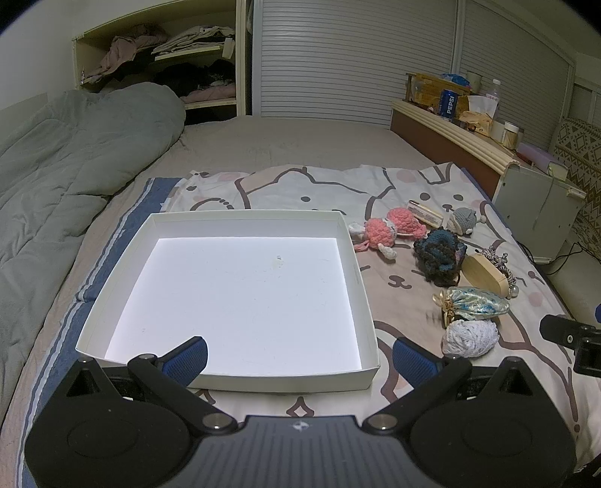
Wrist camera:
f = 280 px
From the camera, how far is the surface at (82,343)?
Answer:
I'd estimate 23.2 cm.
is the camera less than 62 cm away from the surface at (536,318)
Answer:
Yes
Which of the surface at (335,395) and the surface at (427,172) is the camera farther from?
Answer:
The surface at (427,172) is farther.
